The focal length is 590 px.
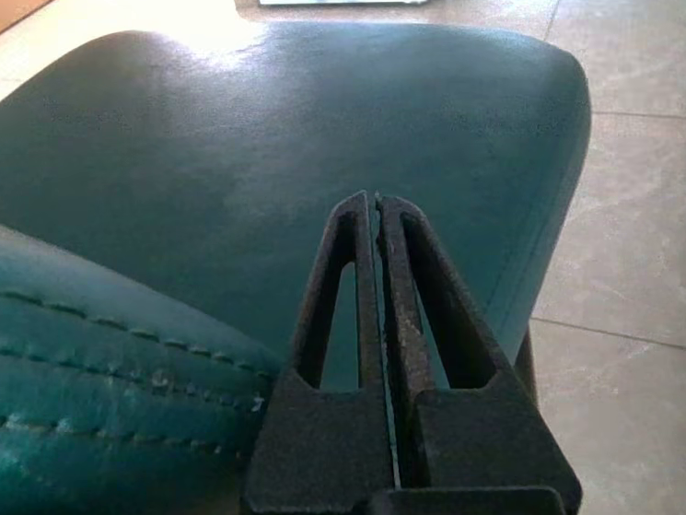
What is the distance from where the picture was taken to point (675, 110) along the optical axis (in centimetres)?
125.3

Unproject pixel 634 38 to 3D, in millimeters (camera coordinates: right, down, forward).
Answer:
(733, -552, 1483)

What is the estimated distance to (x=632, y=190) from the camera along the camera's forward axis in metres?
1.112

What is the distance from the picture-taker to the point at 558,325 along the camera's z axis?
934 millimetres

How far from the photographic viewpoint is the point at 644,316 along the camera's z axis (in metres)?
0.911

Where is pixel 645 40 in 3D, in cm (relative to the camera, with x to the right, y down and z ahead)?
(74.9, -54.0, 146.5)

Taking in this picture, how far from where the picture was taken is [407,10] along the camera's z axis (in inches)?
74.99

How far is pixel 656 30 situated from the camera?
1487 mm

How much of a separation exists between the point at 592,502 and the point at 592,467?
4.5 centimetres

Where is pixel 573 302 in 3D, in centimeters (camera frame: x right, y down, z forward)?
(36.7, 7.1, 95.9)

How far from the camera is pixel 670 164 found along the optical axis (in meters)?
1.143

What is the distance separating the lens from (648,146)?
119.3 cm

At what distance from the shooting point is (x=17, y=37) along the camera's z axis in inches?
90.97
